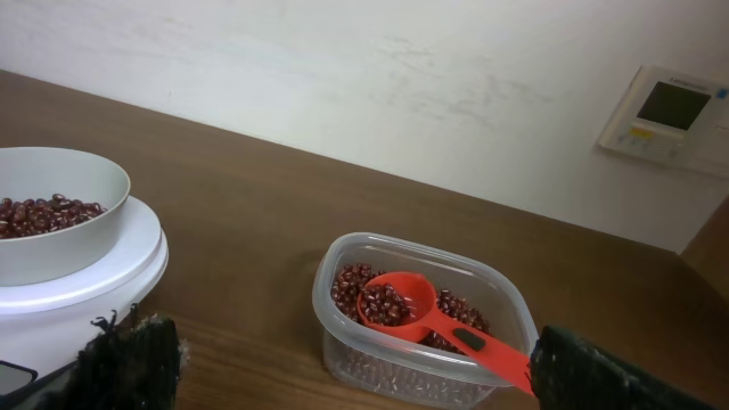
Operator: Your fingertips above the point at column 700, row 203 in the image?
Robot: No.
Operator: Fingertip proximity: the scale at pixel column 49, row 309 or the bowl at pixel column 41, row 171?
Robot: The scale.
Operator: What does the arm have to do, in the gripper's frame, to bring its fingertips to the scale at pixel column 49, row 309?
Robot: 20.0 cm left / 8.7 cm down / 11.2 cm forward.
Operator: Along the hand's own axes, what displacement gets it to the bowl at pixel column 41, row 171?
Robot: 25.5 cm left / 2.6 cm down / 20.1 cm forward.
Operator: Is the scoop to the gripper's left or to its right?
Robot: Right.
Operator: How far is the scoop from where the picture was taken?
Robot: Roughly 22.1 cm.
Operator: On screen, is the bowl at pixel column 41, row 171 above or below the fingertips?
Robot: Above.
